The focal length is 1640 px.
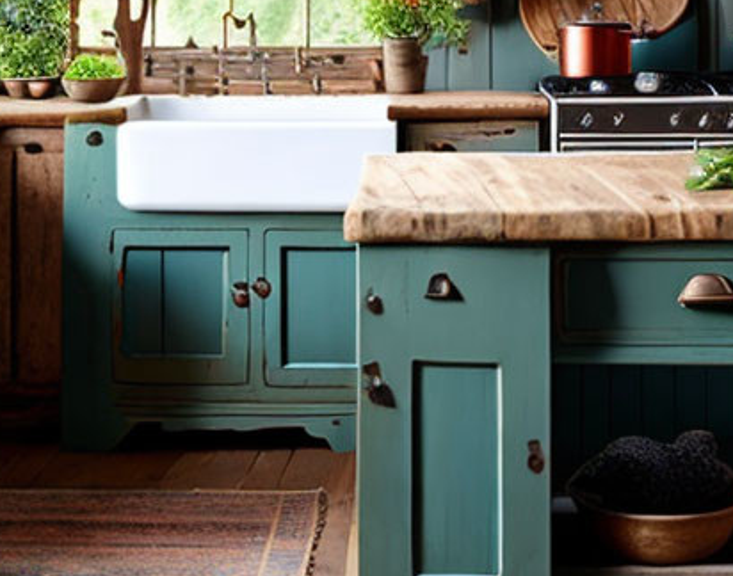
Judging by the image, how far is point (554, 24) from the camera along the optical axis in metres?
5.64

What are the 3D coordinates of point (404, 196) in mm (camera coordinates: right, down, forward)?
(65, -156, 2785)

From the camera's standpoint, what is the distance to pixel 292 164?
15.0ft

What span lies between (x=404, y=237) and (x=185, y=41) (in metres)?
3.22

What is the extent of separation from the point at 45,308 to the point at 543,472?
2457mm

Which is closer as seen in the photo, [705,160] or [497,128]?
[705,160]

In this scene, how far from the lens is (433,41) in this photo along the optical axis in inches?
220

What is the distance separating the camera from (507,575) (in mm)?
2723

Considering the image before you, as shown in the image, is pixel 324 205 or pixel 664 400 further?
pixel 324 205

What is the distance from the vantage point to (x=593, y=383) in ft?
11.1

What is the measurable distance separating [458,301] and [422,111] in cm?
232

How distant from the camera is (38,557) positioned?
12.1 feet

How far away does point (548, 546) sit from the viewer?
2.71 meters

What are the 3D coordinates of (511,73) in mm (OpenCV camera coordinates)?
(504, -746, 5683)

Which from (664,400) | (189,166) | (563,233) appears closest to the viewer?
(563,233)

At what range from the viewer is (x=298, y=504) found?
417cm

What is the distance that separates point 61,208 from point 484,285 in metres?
2.37

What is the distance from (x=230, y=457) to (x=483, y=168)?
1766mm

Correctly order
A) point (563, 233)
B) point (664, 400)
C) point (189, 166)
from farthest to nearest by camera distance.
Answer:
point (189, 166), point (664, 400), point (563, 233)

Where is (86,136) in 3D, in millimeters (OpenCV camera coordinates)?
(-800, -434, 4645)

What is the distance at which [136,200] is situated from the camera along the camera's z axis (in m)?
4.57

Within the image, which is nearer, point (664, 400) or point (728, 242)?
point (728, 242)

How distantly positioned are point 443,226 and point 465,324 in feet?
0.56
